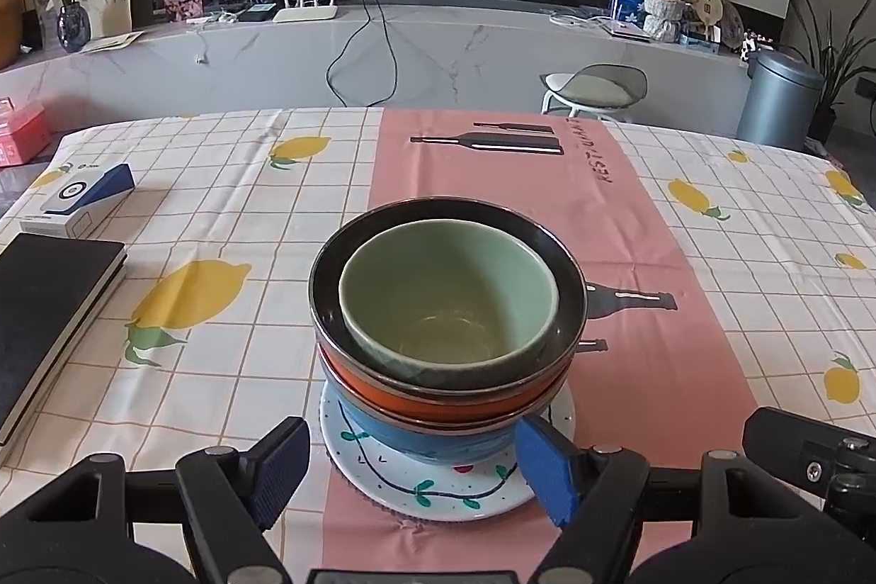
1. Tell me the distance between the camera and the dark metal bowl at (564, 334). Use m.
About 0.210 meters.
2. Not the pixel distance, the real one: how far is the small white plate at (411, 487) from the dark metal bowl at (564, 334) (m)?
About 0.113 meters.
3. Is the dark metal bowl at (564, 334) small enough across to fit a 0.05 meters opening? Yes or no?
No.
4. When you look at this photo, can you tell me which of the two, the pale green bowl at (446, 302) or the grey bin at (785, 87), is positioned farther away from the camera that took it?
The grey bin.
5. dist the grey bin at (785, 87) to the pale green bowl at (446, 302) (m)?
About 1.581 meters.
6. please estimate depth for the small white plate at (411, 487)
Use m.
About 0.257 meters.
